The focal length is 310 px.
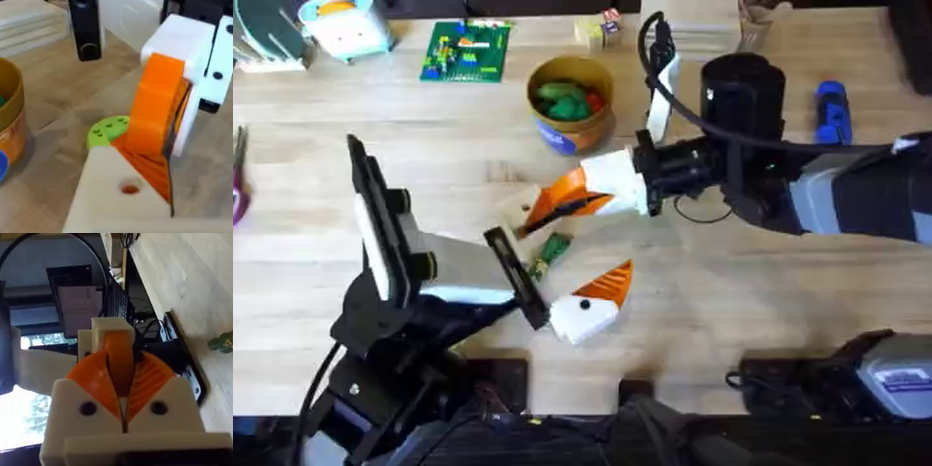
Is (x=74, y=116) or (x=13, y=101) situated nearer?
(x=13, y=101)

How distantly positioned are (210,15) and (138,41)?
9.4 cm

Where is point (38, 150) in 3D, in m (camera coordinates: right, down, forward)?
(-0.092, 0.041, 0.395)

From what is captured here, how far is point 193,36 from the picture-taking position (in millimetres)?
165

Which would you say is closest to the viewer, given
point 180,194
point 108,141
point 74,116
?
point 180,194

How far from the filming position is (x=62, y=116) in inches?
17.71

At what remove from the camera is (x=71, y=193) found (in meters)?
0.345

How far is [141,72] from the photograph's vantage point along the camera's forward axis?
21.85 inches

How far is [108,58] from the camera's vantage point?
0.588 m

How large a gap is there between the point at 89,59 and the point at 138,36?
4.14 inches

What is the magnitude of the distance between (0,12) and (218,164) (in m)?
0.463

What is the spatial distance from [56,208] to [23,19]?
0.378 meters

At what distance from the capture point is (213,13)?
0.186 metres

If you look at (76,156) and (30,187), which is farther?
(76,156)

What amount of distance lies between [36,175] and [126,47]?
350 millimetres

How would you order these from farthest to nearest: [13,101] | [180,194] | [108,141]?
[108,141] → [180,194] → [13,101]

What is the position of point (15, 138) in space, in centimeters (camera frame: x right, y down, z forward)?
(-10.0, 2.2, 33.4)

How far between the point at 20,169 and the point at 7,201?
4.3cm

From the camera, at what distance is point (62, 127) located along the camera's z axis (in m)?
0.429

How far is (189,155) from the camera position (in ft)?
1.281

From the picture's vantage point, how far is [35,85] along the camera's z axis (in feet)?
1.664

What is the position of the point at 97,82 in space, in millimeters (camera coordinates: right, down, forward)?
(-30, -57, 520)
